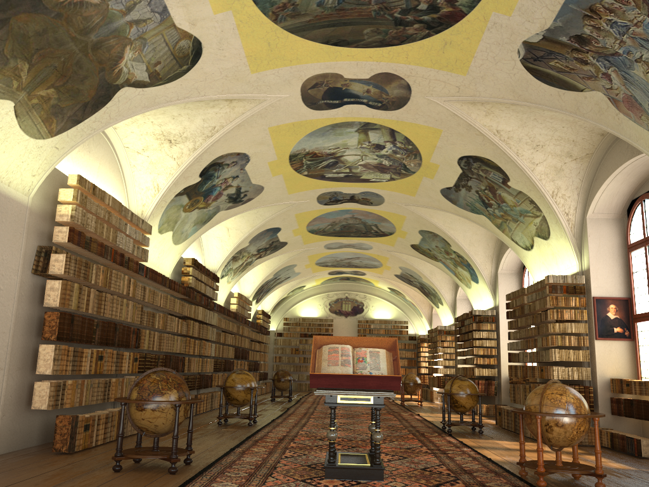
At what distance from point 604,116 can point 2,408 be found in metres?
11.2

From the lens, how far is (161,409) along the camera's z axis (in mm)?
7957

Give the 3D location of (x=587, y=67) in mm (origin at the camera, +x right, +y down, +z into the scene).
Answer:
(4317, -3067, 9211)

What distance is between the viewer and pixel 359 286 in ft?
129

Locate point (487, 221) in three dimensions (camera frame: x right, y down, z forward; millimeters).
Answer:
(5042, -1027, 17428)

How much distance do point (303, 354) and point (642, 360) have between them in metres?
26.8

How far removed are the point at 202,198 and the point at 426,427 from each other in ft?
28.8

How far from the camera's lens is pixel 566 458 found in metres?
10.4

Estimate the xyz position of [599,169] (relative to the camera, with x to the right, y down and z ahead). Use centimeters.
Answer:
(631, -195, 1290)

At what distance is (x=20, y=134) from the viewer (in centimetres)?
869

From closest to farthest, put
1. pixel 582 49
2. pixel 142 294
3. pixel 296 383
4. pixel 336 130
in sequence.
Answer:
pixel 582 49
pixel 142 294
pixel 336 130
pixel 296 383

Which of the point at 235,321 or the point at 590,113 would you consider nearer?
the point at 590,113

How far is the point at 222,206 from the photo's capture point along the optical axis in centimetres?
1728

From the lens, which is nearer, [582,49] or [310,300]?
[582,49]

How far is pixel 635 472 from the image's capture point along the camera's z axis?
9104 mm

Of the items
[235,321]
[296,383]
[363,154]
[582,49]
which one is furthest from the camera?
[296,383]

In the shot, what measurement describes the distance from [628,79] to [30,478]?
1040cm

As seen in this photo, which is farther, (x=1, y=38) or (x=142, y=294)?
(x=142, y=294)

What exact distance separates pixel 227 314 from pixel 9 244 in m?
14.7

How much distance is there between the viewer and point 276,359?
123ft

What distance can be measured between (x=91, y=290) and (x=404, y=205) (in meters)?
12.0

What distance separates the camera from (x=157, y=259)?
15.8 m

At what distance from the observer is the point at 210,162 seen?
14.2 m
